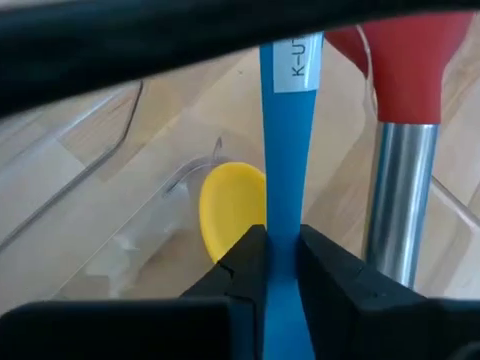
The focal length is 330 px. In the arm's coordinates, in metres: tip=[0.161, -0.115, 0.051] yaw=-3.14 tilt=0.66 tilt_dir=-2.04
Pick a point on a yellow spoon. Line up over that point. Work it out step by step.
Yellow spoon: pixel (230, 205)
Going straight down, the gripper lands at: (233, 246)
Error right in the image ≈ -0.007 m
Error up in the image ≈ 0.019 m
Image right, in the arm's axes = (cos(yaw), sin(yaw)) = (cos(-3.14), sin(-3.14)) = (-1.000, -0.002)
Image up, in the arm's axes = (-sin(yaw), cos(yaw)) = (0.002, -1.000)
Move = error right × image right + error up × image up = -0.007 × (-1.000, -0.002) + 0.019 × (0.002, -1.000) = (0.007, -0.019) m
New position = tip + move = (0.161, -0.115) + (0.007, -0.019) = (0.168, -0.134) m
Length of the move = √(0.007² + (-0.019)²) = 0.02025 m
Lined up before moving (within 0.02 m)? 0.02025 ≥ 0.02, so no
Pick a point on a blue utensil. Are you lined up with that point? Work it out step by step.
Blue utensil: pixel (287, 150)
Going straight down, the gripper lands at: (233, 246)
Error right in the image ≈ -0.008 m (measured in the arm's xy plane; from this camera angle, the point appears right of the landing spot)
Error up in the image ≈ 0.024 m
Image right, in the arm's axes = (cos(yaw), sin(yaw)) = (cos(-3.14), sin(-3.14)) = (-1.000, -0.002)
Image up, in the arm's axes = (-sin(yaw), cos(yaw)) = (0.002, -1.000)
Move = error right × image right + error up × image up = -0.008 × (-1.000, -0.002) + 0.024 × (0.002, -1.000) = (0.008, -0.024) m
New position = tip + move = (0.161, -0.115) + (0.008, -0.024) = (0.169, -0.139) m
Length of the move = √(0.008² + (-0.024)²) = 0.025 m
Lined up (within 0.02 m)? 0.025 ≥ 0.02, so no
